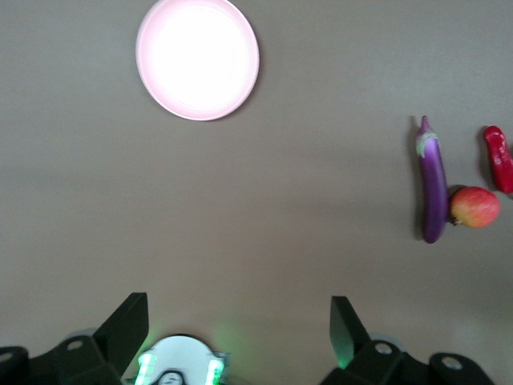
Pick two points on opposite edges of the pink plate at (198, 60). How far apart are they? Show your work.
Real span ≈ 19.9 cm
Edges: (137, 60), (258, 60)
Span in the image = 258 - 137 = 121 px
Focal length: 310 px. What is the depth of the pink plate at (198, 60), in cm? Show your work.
Depth = focal length * real span / span in the image = 310 * 19.9 / 121 = 51.0 cm
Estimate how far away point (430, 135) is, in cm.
54.5
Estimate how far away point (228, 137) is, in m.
0.57
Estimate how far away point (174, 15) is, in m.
0.50
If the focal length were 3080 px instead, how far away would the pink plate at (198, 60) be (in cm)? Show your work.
Depth = focal length * real span / span in the image = 3080 * 19.9 / 121 = 506.5 cm
